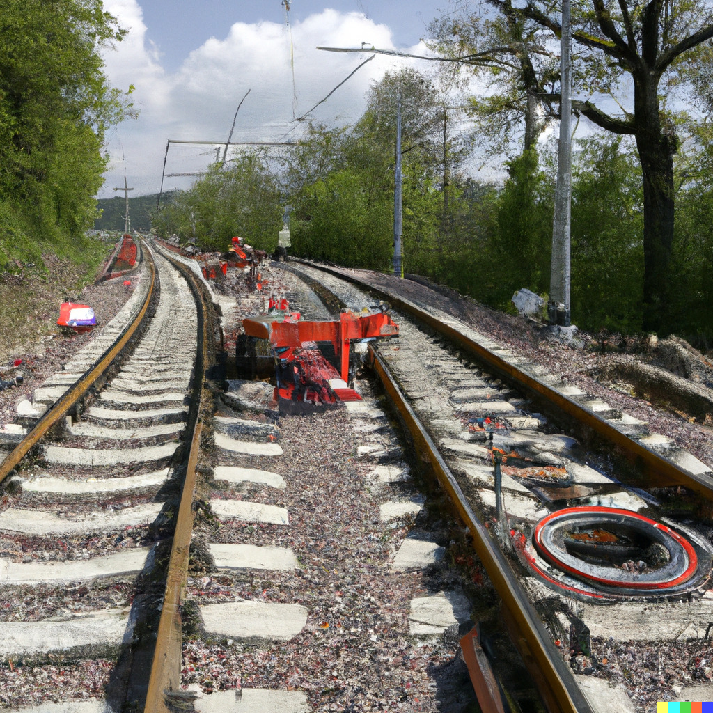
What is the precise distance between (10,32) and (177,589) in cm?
1729

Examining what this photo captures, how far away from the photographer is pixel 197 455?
4.23m

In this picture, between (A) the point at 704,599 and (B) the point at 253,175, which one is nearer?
(A) the point at 704,599

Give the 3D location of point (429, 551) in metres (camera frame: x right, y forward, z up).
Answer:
(0.41, 3.37, -1.10)

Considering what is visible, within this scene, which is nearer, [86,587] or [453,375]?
[86,587]

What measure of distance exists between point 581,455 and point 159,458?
334 cm

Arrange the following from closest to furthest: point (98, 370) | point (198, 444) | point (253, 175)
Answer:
point (198, 444)
point (98, 370)
point (253, 175)

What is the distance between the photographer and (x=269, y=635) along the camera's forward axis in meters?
2.59

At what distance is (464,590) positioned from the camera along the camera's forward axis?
9.66 feet

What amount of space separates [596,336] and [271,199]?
2061 cm

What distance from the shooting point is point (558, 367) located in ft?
24.6

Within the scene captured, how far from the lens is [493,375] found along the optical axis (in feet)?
22.7

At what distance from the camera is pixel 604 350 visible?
33.1 ft

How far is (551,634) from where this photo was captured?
8.10 feet

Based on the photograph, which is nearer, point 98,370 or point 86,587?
point 86,587

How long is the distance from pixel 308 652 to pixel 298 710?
0.31m

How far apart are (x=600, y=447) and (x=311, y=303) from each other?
786 cm

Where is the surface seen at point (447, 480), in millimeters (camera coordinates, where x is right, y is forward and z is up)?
(577, 3785, -789)

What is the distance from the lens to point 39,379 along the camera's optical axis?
7191mm

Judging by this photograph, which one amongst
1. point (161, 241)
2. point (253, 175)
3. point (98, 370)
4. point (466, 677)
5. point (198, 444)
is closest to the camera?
point (466, 677)

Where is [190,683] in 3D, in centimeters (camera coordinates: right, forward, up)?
(-62, 224, -123)

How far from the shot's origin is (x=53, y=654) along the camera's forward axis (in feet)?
7.90

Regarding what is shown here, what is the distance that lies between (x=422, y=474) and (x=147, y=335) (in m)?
7.28
